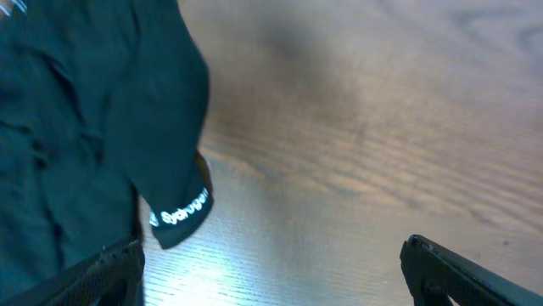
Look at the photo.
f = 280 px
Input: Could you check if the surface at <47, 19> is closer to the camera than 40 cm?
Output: yes
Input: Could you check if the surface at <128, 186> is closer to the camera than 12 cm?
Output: no
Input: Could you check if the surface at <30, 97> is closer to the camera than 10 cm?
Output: no
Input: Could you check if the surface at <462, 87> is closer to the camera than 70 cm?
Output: yes
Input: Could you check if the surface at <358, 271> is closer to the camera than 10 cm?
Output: no
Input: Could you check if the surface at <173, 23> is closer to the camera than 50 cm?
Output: yes
